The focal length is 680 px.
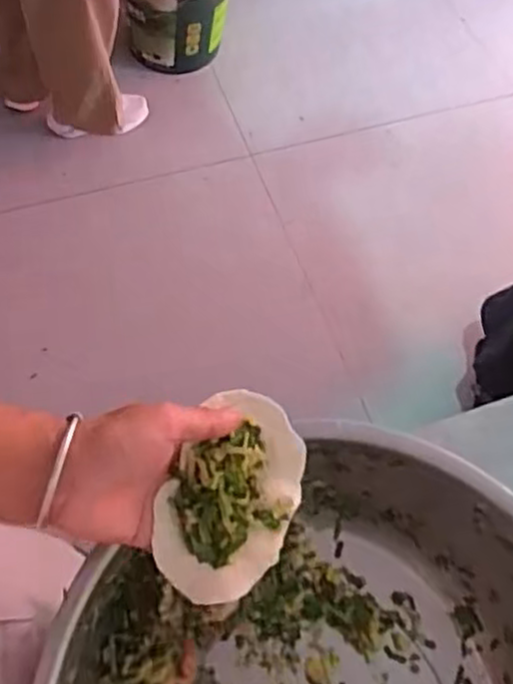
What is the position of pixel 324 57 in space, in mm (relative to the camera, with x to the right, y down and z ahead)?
(200, -807, 1827)

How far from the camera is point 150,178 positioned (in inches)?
63.92

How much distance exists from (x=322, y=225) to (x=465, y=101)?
1.805ft

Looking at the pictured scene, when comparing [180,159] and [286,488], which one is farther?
[180,159]

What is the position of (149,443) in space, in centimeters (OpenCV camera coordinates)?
(-6.5, 5.3, 42.8)

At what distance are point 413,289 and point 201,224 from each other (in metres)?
0.511

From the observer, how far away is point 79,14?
1162 mm

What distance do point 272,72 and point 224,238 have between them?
541mm

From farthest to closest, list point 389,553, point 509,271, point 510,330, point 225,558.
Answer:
point 509,271 > point 510,330 > point 389,553 > point 225,558

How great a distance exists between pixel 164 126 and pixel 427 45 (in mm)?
787

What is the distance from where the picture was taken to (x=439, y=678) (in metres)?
0.643

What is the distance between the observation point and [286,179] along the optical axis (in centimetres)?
168.0

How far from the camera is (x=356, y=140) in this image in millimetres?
1733

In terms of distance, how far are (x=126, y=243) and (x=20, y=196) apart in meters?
0.284

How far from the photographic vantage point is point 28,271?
1.521m

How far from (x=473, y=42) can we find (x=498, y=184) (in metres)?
0.454

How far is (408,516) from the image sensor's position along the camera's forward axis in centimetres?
64.3

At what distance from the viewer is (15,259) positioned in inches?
59.89

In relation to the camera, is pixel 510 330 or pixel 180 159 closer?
pixel 510 330

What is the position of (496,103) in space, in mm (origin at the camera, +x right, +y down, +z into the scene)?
(636, -641, 1785)

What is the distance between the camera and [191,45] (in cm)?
162.9

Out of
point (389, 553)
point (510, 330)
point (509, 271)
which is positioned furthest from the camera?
point (509, 271)

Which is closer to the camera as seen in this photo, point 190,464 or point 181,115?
point 190,464
